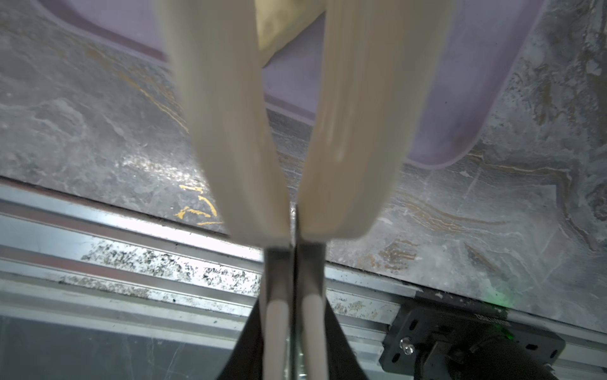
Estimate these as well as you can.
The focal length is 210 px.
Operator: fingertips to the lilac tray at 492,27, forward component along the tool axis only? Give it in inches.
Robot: Around 4.2 inches to go.
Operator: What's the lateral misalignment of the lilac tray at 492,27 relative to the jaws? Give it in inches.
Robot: Best guess: 4.9 inches right.
